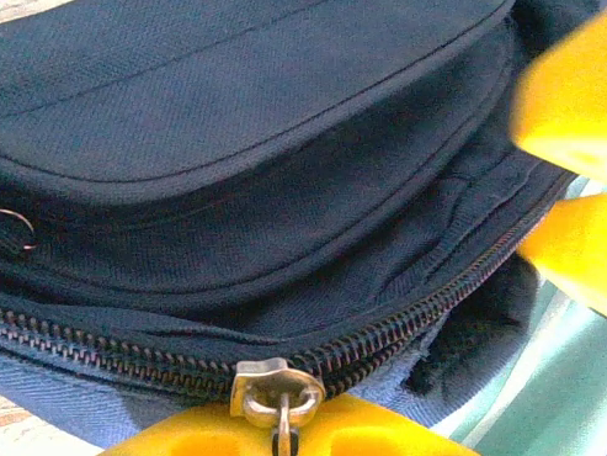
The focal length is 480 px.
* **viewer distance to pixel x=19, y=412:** 16 centimeters.
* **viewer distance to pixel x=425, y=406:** 15 centimeters.
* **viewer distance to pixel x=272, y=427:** 7 centimeters.
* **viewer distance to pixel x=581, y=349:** 23 centimeters.
